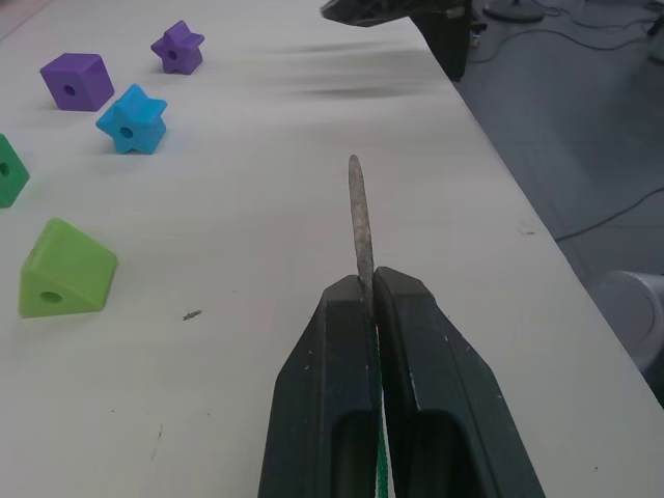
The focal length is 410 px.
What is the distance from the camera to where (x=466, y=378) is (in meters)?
0.064

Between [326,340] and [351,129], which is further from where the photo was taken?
[351,129]

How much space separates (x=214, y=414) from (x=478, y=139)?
8.48 inches

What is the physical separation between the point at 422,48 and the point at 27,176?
31.4 centimetres

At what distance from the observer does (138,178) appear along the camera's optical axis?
0.754 ft

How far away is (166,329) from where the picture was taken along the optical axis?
161 millimetres

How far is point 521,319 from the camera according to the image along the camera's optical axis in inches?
6.43

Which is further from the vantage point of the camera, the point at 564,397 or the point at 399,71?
the point at 399,71

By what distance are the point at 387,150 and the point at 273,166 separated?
0.226ft

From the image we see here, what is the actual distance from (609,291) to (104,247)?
352 millimetres

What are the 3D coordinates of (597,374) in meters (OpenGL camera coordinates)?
(0.097, -0.046, -0.147)

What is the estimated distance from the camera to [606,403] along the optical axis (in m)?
0.139

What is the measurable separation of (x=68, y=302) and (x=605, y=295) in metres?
0.361

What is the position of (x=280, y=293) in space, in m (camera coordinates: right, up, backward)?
(-0.021, -0.019, -0.173)

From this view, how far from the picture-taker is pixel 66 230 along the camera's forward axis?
16.6cm

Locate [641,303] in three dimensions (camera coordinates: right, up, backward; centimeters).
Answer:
(22.1, -3.9, -28.6)

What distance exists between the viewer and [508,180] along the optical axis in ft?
0.740

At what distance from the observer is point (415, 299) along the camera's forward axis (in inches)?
3.05

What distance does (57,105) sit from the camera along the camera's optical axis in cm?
28.2

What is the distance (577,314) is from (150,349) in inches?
6.67

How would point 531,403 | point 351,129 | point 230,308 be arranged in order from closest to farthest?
point 531,403 → point 230,308 → point 351,129

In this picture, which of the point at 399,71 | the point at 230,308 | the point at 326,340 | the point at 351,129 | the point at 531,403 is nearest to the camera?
the point at 326,340

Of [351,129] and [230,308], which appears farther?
[351,129]
